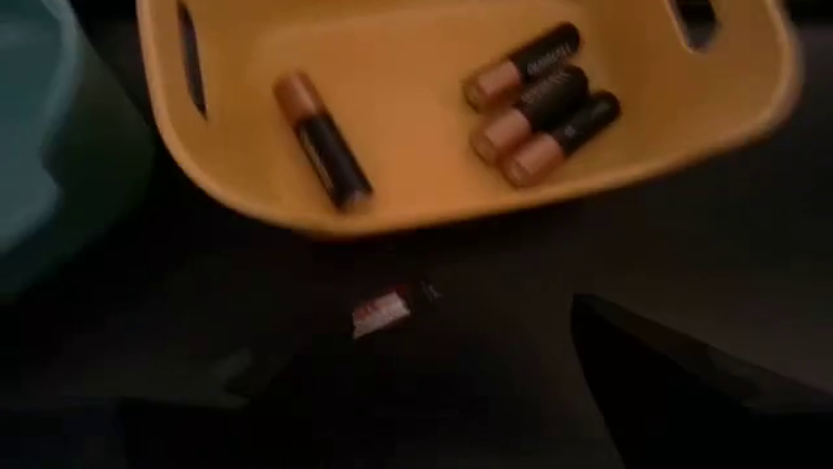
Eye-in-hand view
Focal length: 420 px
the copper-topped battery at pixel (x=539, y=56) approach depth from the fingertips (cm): 7
